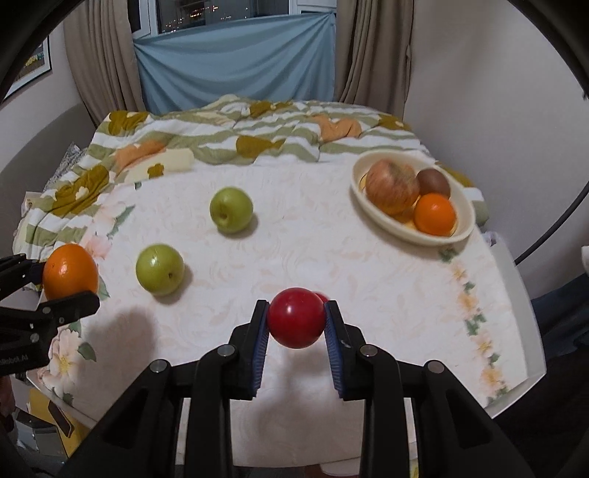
measured depth of the spot at (x=191, y=289): 8.8 inches
measured depth of the spot at (x=134, y=126): 28.5 inches
measured depth of the spot at (x=341, y=262): 9.6 inches
measured depth of the spot at (x=331, y=98): 51.0 inches
measured depth of the spot at (x=305, y=294): 4.2 inches
measured depth of the spot at (x=265, y=309): 4.2 inches
